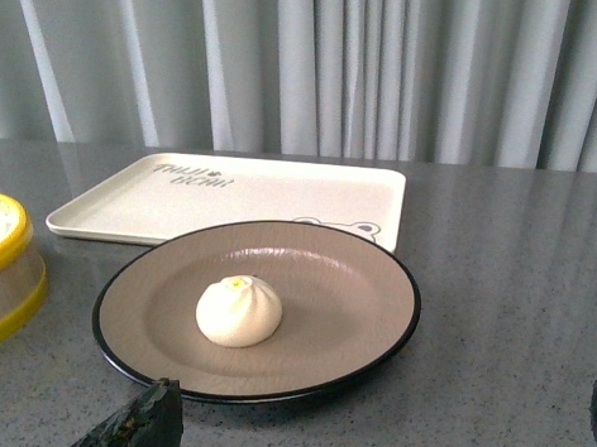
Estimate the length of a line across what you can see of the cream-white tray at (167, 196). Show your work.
Real size ≈ 38.3 cm
Edges: (79, 196), (402, 205)
Size in the image = √((402 − 79)² + (205 − 196)²) = 323 px
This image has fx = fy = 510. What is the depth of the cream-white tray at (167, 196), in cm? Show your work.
Distance = focal length × real size ÷ size in the image = 510 × 38.3 ÷ 323 = 60.5 cm
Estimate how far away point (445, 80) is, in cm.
72.9
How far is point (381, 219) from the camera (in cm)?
57.6
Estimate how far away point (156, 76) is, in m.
0.748
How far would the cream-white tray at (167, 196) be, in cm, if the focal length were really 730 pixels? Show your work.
Distance = focal length × real size ÷ size in the image = 730 × 38.3 ÷ 323 = 86.6 cm
